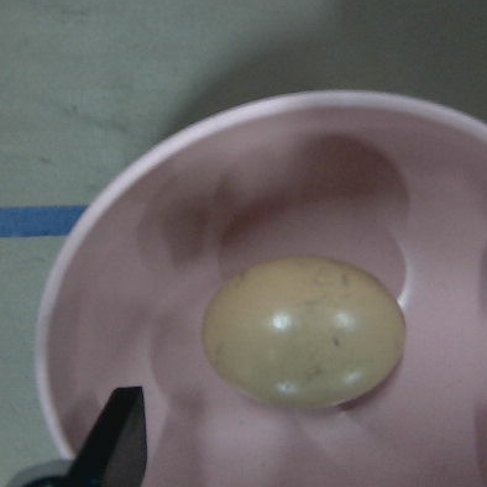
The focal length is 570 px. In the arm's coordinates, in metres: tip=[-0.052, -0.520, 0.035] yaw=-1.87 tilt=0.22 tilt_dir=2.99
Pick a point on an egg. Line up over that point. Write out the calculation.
Egg: at (304, 331)
Going straight down, the gripper lands at: (302, 324)
Gap right in the picture ≈ -0.004 m
Gap up in the picture ≈ 0.030 m
Picture right, in the arm's axes = (cos(yaw), sin(yaw)) = (cos(-1.87), sin(-1.87)) = (-0.295, -0.956)
Picture up, in the arm's axes = (-sin(yaw), cos(yaw)) = (0.956, -0.295)
Move = gap right × picture right + gap up × picture up = -0.004 × (-0.295, -0.956) + 0.030 × (0.956, -0.295) = (0.030, -0.005) m
Target = tip + move = (-0.052, -0.520) + (0.030, -0.005) = (-0.022, -0.525) m
Distance to move = √(0.030² + (-0.005)²) = 0.030 m
Already lined up (within 0.02 m)? 0.030 ≥ 0.02, so no
